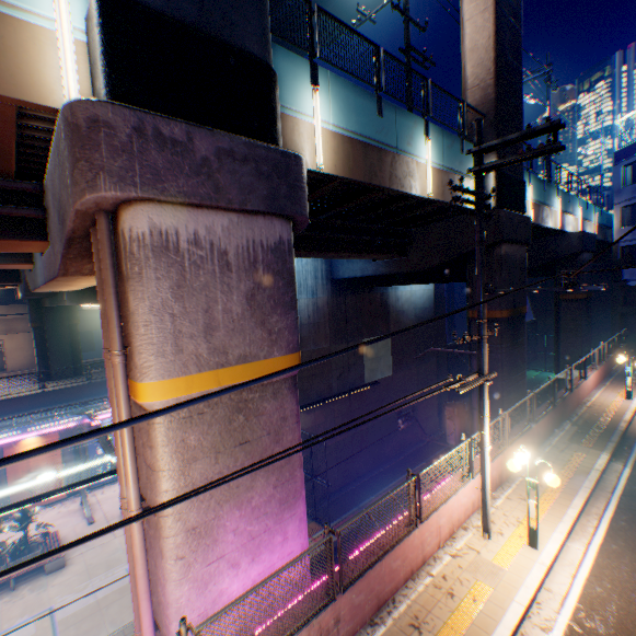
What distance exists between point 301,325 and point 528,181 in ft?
46.6

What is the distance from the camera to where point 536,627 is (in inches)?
258

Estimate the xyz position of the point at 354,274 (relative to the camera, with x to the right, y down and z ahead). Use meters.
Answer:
(2.05, -2.48, 19.82)

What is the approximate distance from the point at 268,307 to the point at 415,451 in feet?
76.3

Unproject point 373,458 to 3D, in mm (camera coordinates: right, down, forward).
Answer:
(3883, 9726, 24243)

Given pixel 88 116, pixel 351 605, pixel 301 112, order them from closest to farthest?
pixel 88 116, pixel 351 605, pixel 301 112

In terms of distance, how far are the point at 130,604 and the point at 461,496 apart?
14520 millimetres

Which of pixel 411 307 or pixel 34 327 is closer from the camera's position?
pixel 411 307

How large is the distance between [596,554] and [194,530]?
30.1 feet

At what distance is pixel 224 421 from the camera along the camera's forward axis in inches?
253

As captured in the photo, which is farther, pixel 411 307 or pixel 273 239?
pixel 411 307

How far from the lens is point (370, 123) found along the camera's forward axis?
992cm

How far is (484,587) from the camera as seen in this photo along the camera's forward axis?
23.8 ft

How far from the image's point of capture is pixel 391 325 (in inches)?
994

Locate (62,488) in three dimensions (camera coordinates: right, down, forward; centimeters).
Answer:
(-819, 549, 1133)

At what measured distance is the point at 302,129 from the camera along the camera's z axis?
8.37 m

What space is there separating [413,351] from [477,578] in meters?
20.3

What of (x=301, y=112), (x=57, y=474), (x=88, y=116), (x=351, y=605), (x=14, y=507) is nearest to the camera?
(x=88, y=116)

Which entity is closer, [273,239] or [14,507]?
[273,239]

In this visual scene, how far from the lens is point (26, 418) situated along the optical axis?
59.2 feet

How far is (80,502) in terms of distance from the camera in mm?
22132

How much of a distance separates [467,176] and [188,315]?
1271 cm

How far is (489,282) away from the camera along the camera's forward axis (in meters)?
14.8
